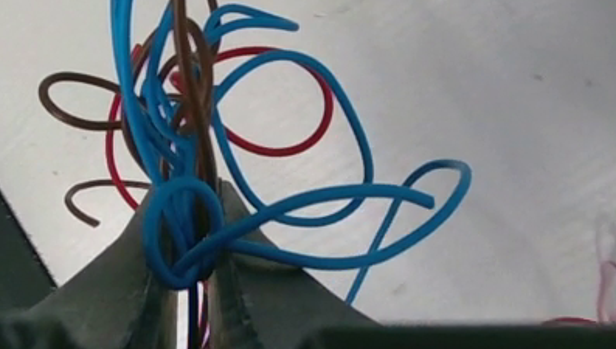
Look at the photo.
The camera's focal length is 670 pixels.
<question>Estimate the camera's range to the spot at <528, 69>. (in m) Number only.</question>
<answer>0.261</answer>
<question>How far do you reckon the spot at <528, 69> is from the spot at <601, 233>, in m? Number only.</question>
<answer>0.066</answer>
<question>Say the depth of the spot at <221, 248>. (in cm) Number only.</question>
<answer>10.3</answer>
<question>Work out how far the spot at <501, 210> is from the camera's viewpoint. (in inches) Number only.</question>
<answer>10.9</answer>
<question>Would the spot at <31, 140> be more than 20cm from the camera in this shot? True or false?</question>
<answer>true</answer>
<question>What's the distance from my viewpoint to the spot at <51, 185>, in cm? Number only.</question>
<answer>34.8</answer>
